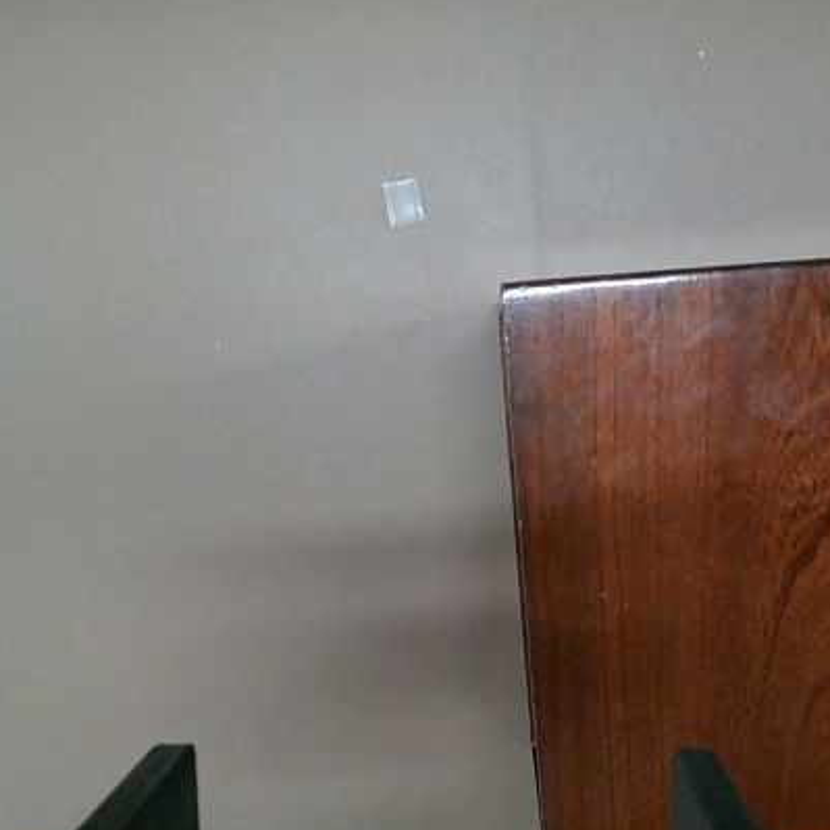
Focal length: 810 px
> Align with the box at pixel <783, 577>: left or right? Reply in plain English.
The box at pixel <783, 577>? right.
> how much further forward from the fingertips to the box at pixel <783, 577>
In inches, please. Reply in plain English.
Close to 8.9 inches.
